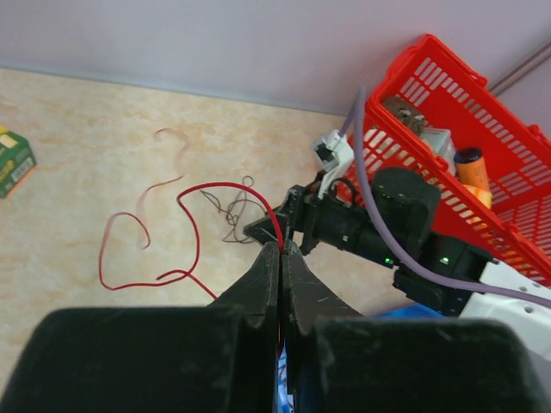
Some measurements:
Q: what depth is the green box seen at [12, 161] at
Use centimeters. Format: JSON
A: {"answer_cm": 44.8}
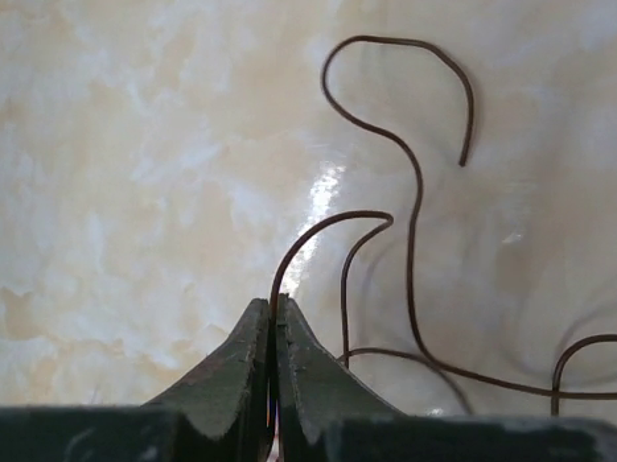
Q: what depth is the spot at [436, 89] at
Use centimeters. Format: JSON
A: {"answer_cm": 16.3}
